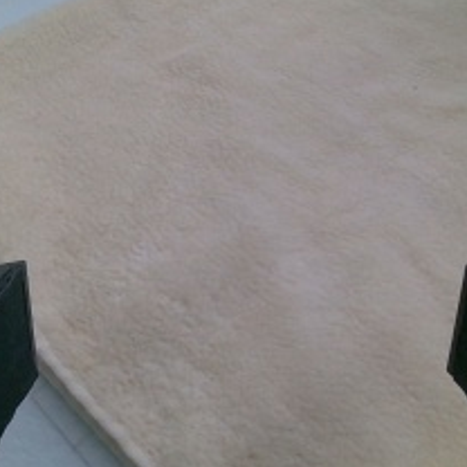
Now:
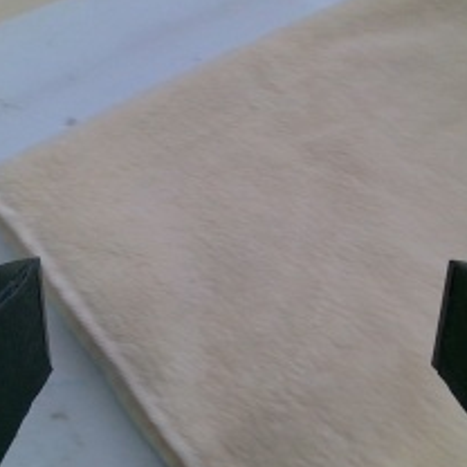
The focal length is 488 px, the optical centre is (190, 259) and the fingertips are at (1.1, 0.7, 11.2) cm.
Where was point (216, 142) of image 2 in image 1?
[75, 68]
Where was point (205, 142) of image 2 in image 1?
[64, 68]
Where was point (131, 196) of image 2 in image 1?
out of view
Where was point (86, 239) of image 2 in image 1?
out of view
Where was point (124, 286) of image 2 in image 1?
out of view
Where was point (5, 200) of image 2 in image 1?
out of view
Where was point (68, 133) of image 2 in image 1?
out of view
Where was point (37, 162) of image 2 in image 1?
out of view
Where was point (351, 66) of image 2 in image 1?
out of view
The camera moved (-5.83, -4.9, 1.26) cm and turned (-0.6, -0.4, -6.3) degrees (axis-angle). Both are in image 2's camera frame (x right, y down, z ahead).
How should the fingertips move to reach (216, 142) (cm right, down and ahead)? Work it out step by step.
In image 1: (75, 68)
Lens distortion: small
With the camera's turn undone = (75, 68) rotated by (0.6, 0.4, 6.3) degrees = (100, 51)
Shift in x = 100 − 216 = -116 px
Pixels from centre = 100 − 190 = -90 px
Depth = (focal length × move right − pixels from centre × move ahead) / shift = (488 × (-5.83) − (-90) × 1.26) / (-116) = (-2845.04 − (-113.4)) / (-116) = -2731.64 / (-116) = 23.5 cm
Right of the camera = (x − centre x) × depth / focal length = (216 − 190) × 23.5 / 488 = 1.3 cm
Down from the camera = (y − centre y) × depth / focal length = (142 − 259) × 23.5 / 488 = -5.6 cm
Offset = (right, down, depth) − fingertips = (1.3, -5.6, 23.5) − (1.1, 0.7, 11.2) = (0.2, -6.3, 12.3) cm
Is that point where the fingertips would close? no
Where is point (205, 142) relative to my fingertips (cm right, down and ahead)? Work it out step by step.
In image 1: (64, 68)
Lens distortion: small
With the camera's turn undone = (64, 68) rotated by (0.6, 0.4, 6.3) degrees = (89, 50)
Shift in x = 89 − 205 = -116 px
Pixels from centre = 89 − 190 = -101 px
Depth = (focal length × move right − pixels from centre × move ahead) / shift = (488 × (-5.83) − (-101) × 1.26) / (-116) = (-2845.04 − (-127.26)) / (-116) = -2717.78 / (-116) = 23.4 cm
Right of the camera = (x − centre x) × depth / focal length = (205 − 190) × 23.4 / 488 = 0.7 cm
Down from the camera = (y − centre y) × depth / focal length = (142 − 259) × 23.4 / 488 = -5.6 cm
Offset = (right, down, depth) − fingertips = (0.7, -5.6, 23.4) − (1.1, 0.7, 11.2) = (-0.4, -6.3, 12.2) cm
Is that point where the fingertips would close? no
